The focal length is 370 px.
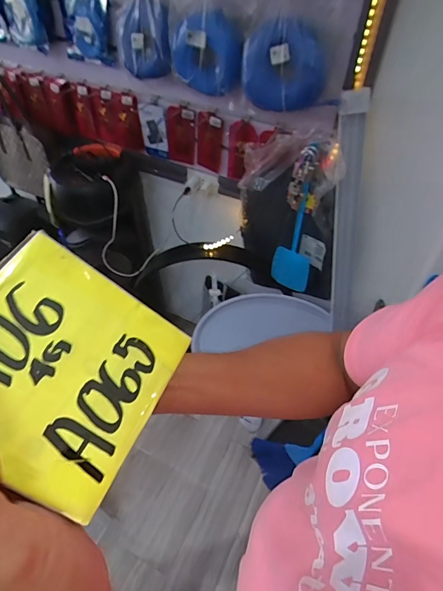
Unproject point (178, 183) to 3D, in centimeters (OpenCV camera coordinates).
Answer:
(-14.0, -36.8, 121.7)

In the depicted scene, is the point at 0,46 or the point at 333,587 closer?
the point at 333,587

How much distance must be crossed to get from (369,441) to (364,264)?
100.2 cm

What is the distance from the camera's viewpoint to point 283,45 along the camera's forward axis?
0.700 metres

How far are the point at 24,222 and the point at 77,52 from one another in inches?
27.51

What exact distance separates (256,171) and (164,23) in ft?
1.261

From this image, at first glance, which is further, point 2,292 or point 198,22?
point 198,22

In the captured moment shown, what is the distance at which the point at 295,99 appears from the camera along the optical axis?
820 mm

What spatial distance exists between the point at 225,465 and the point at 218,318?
562 mm

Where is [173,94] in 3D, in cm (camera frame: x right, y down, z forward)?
(-12.6, -52.5, 96.8)

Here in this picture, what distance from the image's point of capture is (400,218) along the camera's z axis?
1.012 meters

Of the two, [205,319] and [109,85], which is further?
[205,319]

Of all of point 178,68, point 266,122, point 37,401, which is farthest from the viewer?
point 266,122

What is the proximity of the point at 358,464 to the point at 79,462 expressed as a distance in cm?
16.9

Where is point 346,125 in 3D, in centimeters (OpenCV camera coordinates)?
(29.0, -39.5, 85.7)

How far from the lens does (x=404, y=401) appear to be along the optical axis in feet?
0.784

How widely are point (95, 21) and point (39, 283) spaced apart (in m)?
0.985

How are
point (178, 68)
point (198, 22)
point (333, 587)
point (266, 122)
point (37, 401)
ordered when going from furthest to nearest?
point (266, 122) → point (178, 68) → point (198, 22) → point (333, 587) → point (37, 401)

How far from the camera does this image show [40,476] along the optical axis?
0.151 meters

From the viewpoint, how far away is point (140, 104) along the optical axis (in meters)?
1.030

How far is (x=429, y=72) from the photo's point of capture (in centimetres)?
53.8

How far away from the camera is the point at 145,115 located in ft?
3.437

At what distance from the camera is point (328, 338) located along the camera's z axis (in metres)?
0.452
